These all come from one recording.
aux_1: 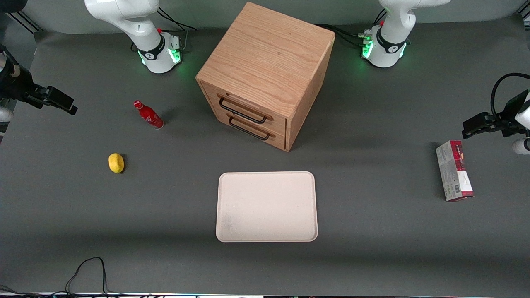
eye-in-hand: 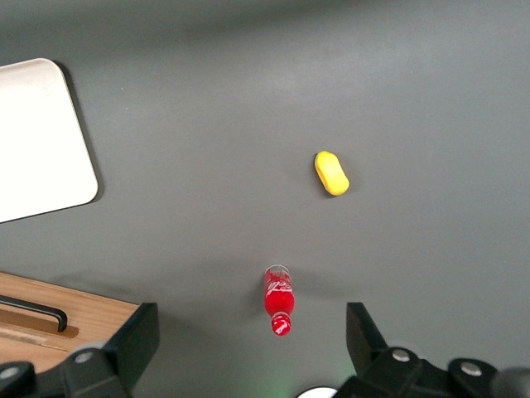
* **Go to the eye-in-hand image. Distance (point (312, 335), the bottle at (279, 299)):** 213 mm
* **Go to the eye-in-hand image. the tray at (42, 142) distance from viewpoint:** 590 mm
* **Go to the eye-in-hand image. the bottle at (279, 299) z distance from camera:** 521 mm
